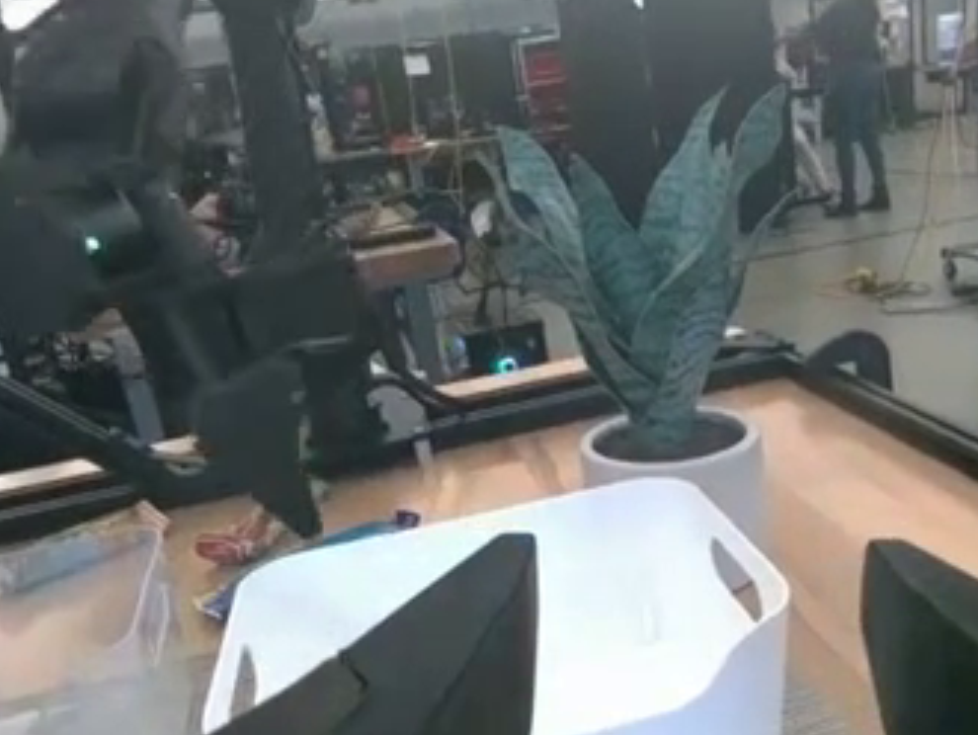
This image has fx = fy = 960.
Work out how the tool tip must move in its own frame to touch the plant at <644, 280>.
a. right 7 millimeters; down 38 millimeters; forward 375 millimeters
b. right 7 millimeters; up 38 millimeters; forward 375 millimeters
a
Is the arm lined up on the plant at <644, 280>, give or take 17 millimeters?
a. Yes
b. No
b
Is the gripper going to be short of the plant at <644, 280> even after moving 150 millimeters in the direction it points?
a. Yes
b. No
a
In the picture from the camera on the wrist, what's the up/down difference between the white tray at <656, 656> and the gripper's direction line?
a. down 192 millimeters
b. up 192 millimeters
a
